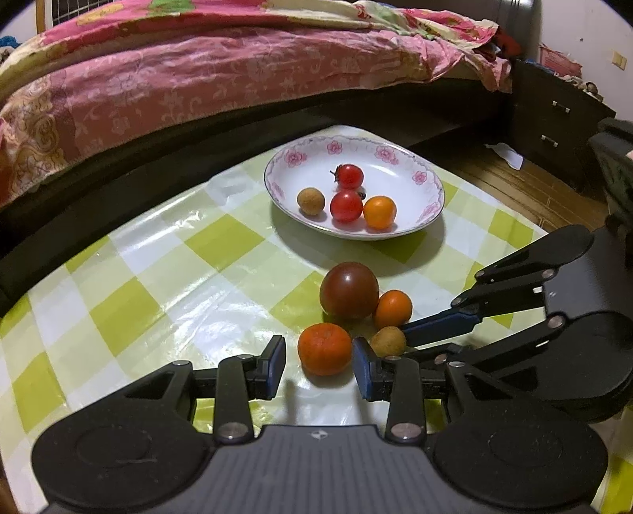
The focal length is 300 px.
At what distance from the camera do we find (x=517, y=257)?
0.16 meters

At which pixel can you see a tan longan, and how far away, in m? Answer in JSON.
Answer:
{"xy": [388, 341], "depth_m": 0.182}

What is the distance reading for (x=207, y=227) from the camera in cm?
26.7

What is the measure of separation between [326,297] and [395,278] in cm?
7.8

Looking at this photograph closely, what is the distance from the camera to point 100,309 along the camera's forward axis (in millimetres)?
195

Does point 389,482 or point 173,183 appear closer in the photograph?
point 389,482

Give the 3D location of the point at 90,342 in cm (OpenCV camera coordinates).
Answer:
(-17.8, 5.4, 17.5)

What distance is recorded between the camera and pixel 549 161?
102.2cm

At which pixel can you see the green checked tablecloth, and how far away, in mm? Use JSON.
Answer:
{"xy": [158, 276], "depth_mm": 224}

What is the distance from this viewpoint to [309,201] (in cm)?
26.1

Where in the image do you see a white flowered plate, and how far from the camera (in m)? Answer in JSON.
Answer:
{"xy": [427, 174], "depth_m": 0.296}

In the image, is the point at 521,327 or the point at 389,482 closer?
the point at 389,482

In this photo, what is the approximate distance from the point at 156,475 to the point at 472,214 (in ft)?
1.16

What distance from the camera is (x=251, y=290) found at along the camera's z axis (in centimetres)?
22.5

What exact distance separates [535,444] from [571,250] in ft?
0.44

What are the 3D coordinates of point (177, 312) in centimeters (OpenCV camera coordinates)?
(-10.7, 3.0, 20.4)

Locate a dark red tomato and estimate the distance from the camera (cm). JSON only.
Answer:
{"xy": [348, 290], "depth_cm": 18.8}

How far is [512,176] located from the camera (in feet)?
3.13

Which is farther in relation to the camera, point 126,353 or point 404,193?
point 404,193

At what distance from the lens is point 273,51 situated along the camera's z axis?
288mm

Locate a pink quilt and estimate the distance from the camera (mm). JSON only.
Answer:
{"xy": [222, 67], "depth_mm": 257}

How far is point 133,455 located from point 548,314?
0.16 m
